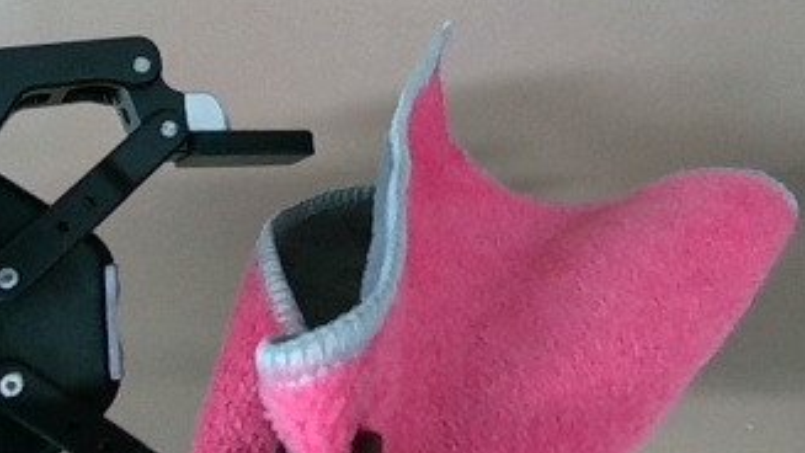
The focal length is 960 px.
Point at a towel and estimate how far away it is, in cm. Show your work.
Pixel: (515, 336)
Endpoints: (257, 254), (649, 432)
Apparent size = √((649 - 257)² + (432 - 254)²) = 431 px
Actual size ≈ 8.5 cm
Distance = focal length × actual size / apparent size = 960 × 8.5 / 431 = 18.9 cm
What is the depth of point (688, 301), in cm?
20.7
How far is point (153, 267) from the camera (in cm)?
55.1
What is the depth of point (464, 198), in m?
0.22
